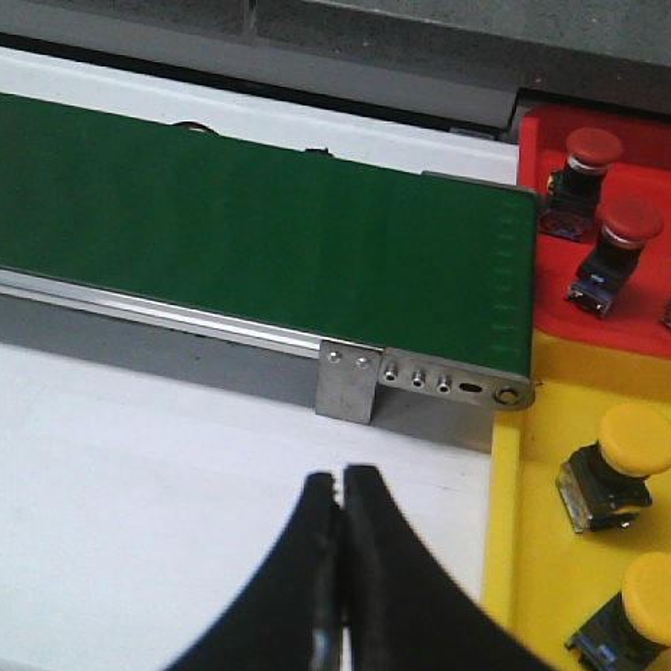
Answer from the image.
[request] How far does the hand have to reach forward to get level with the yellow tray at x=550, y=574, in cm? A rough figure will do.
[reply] 20cm
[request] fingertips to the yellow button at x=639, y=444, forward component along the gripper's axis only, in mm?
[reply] 195mm
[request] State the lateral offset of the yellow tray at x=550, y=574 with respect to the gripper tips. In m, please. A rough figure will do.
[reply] right: 0.11m
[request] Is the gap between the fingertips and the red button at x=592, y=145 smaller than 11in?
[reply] nope
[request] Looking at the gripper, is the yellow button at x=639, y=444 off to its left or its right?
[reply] right
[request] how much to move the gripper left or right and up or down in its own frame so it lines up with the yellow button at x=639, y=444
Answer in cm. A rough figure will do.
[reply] right: 14cm and down: 9cm
